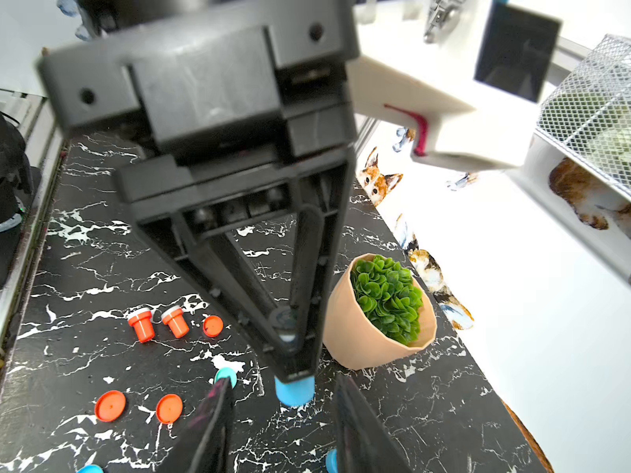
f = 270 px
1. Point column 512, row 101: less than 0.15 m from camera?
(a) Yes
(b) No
a
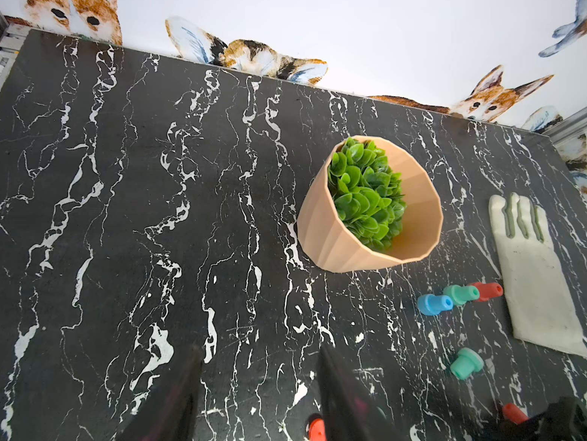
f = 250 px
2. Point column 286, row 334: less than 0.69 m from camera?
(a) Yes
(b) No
a
